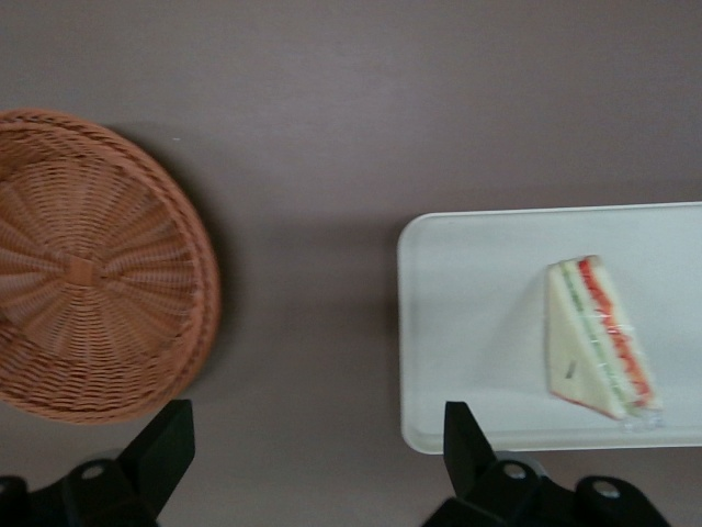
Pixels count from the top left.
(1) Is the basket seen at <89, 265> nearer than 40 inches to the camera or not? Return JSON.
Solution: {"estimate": true}
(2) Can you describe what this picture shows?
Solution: A round woven basket and a white tray holding a triangular sandwich sit on a grey surface, with black gripper parts along the bottom edge.
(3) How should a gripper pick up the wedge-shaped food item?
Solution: Grip it gently by its sides so the soft filling isn't squashed.
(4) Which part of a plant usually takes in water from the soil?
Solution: The roots
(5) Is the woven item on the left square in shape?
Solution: No, it is round.
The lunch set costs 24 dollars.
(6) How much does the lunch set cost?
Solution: 24 dollars
